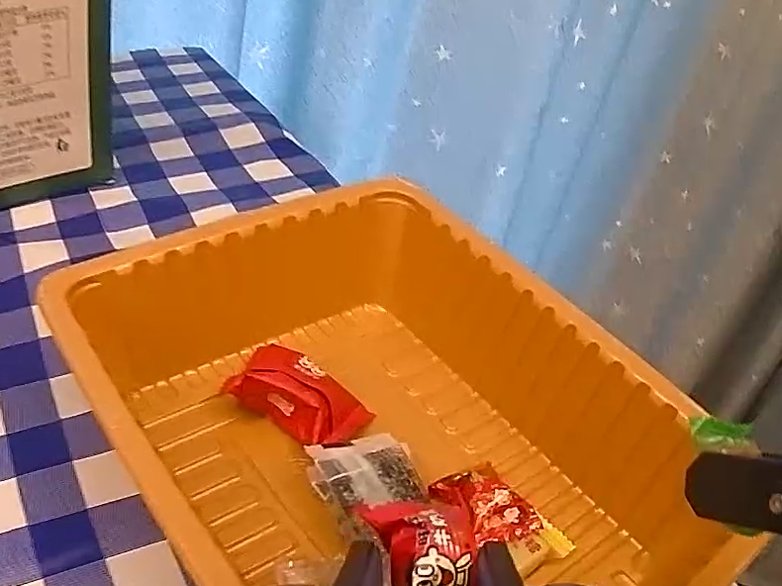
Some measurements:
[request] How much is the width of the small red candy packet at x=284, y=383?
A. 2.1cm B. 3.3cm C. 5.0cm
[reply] B.
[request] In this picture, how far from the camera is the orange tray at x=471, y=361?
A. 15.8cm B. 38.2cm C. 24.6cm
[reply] B.
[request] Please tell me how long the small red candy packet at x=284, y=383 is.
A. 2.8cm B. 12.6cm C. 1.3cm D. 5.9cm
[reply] D.
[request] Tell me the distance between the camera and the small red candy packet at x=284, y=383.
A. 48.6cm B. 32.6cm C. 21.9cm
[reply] B.
